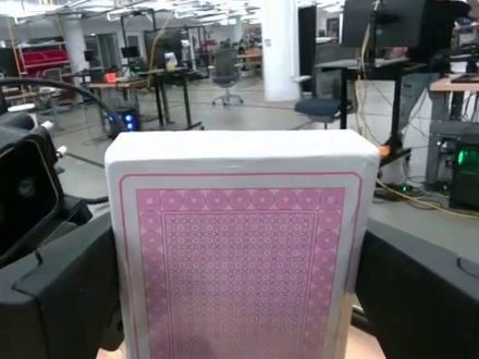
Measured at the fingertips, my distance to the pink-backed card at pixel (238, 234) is 0.018 m.
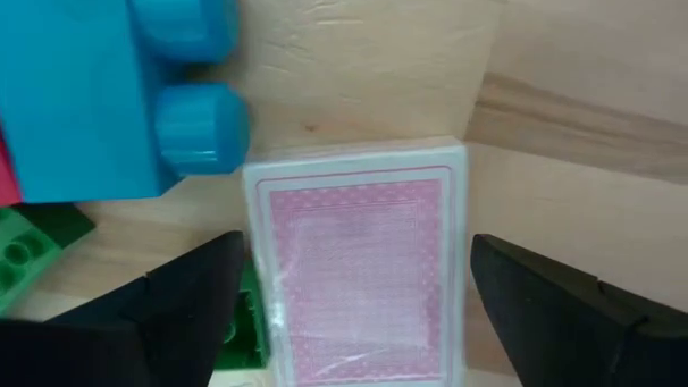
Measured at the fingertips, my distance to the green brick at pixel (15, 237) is 0.106 m.
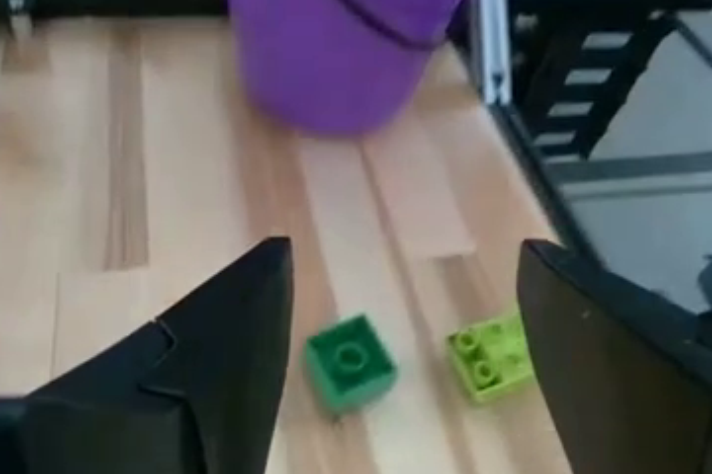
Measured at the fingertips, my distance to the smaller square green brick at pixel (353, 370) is 0.189 m.
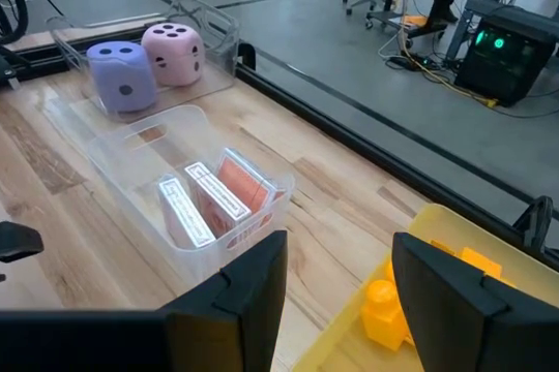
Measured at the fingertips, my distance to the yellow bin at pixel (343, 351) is 0.243 m.
